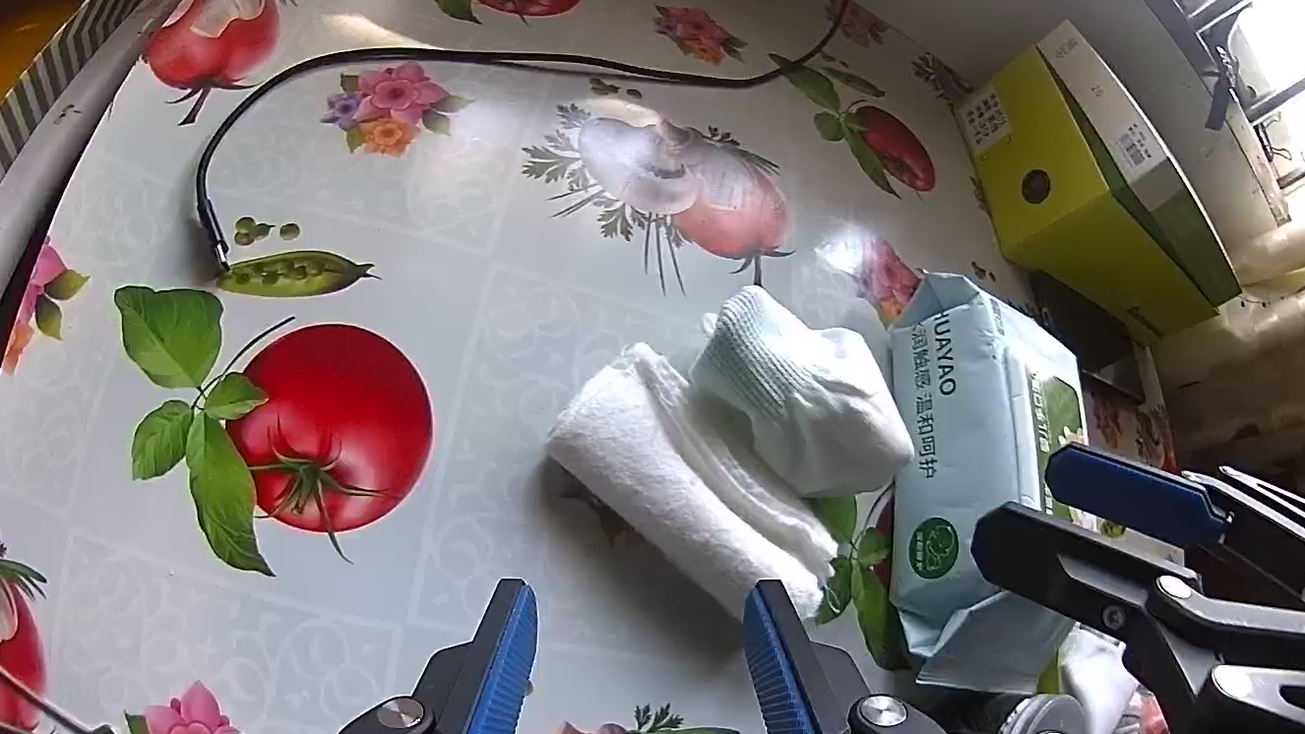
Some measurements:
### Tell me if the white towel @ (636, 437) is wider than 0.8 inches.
Yes

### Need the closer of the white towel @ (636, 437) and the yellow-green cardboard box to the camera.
white towel

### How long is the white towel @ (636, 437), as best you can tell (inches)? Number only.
4.1

